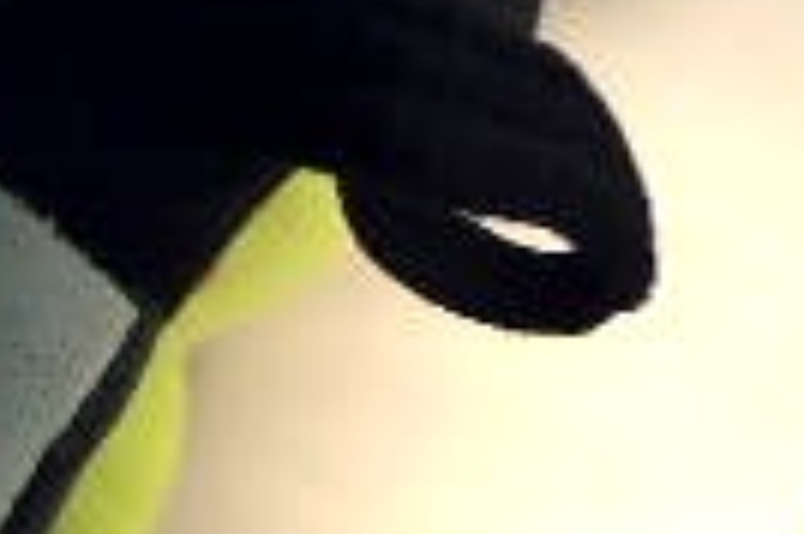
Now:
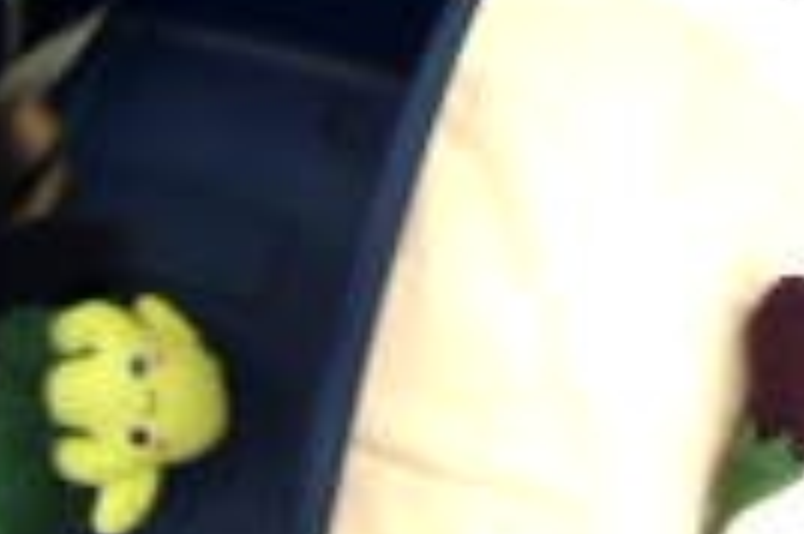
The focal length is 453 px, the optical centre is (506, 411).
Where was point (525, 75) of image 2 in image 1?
out of view
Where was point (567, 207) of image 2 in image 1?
out of view
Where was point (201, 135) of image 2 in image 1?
out of view
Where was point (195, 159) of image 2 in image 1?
out of view
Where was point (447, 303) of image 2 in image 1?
out of view
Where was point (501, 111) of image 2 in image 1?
out of view
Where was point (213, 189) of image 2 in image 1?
out of view
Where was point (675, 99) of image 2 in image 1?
out of view
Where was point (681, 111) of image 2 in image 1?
out of view
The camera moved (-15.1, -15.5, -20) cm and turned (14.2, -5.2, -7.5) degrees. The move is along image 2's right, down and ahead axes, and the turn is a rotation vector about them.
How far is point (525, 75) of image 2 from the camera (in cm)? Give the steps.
Same point in image 1: out of view, so can't triangulate
Depth by eye ≈ 25.1 cm
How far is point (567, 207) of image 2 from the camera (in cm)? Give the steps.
Same point in image 1: out of view, so can't triangulate
Depth by eye ≈ 26.5 cm
